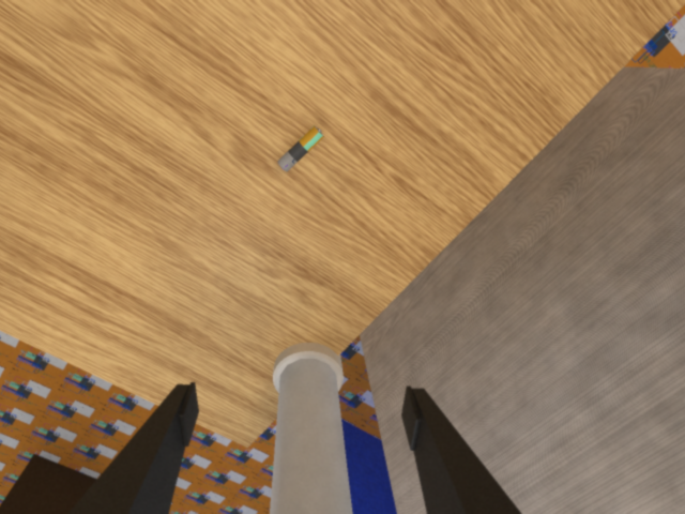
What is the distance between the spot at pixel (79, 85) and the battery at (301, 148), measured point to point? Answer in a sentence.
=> It comes to 212 mm.
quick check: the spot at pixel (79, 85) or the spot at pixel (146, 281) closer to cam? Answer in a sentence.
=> The nearer one is the spot at pixel (79, 85).
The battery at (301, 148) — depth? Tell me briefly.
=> 381 mm.
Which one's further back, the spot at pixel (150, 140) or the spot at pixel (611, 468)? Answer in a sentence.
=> That's the spot at pixel (611, 468).
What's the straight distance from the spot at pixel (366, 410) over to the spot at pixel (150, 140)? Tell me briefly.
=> Roughly 1668 mm in a straight line.
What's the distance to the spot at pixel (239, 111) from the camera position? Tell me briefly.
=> 373 mm.
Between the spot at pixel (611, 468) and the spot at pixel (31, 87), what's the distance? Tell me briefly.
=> Roughly 749 mm.
